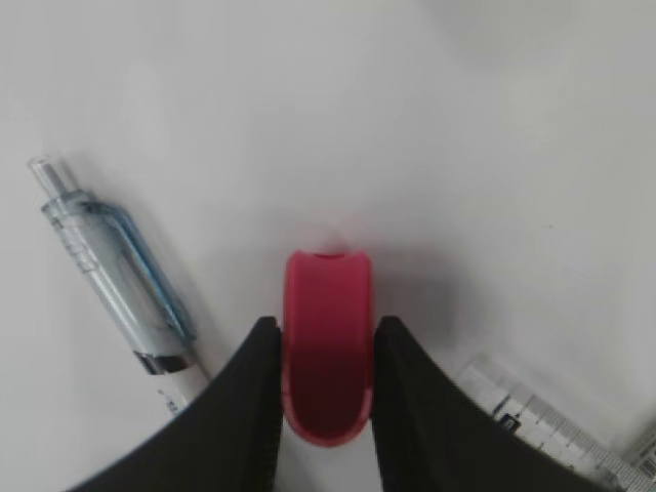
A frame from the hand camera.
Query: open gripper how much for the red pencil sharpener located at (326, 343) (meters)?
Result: 0.019
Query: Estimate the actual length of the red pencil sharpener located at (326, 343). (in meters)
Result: 0.040
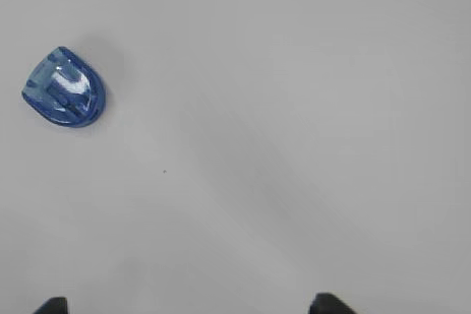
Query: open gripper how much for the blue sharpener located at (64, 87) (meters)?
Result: 0.042
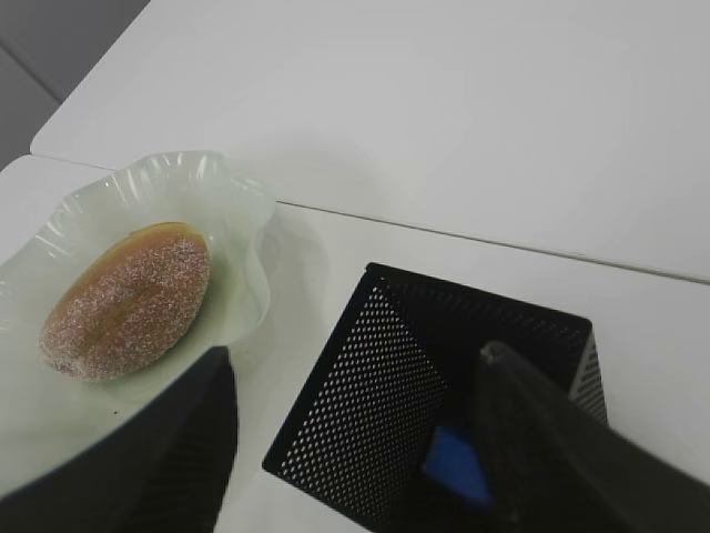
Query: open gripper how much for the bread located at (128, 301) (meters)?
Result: 0.064
